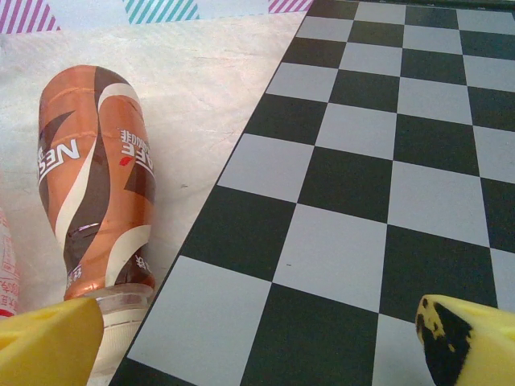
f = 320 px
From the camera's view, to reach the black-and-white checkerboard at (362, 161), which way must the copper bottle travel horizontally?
right

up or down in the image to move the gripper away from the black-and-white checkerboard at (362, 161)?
down

